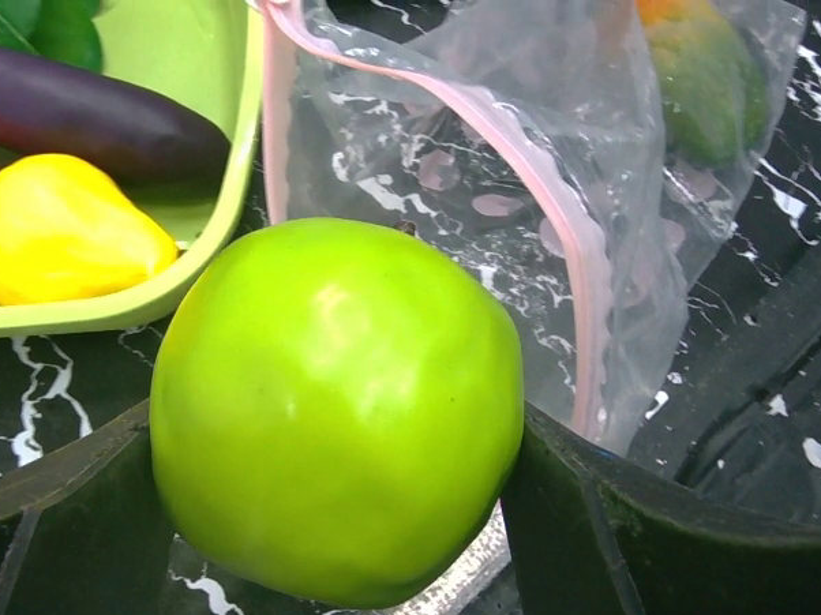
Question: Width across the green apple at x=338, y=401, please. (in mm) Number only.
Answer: 68

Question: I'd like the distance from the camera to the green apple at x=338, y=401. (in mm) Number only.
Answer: 92

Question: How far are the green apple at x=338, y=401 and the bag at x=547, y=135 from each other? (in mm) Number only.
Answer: 99

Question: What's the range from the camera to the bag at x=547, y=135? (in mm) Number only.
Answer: 150

